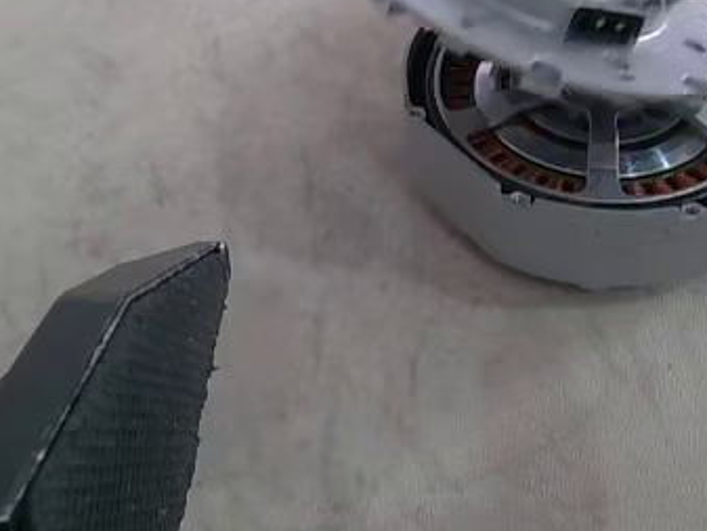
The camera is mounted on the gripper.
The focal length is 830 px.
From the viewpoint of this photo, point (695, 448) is 15.1 cm away.
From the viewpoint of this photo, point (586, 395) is 16.0 cm away.
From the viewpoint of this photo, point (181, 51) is 23.7 cm away.
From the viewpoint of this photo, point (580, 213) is 15.5 cm away.
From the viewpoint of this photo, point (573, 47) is 15.3 cm away.
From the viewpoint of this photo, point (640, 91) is 14.9 cm away.
